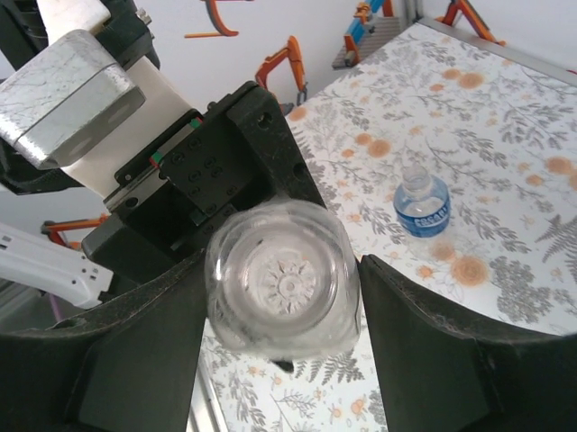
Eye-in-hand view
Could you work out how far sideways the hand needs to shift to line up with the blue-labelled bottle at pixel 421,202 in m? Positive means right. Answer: 0.145
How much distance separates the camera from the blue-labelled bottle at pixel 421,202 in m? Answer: 0.389
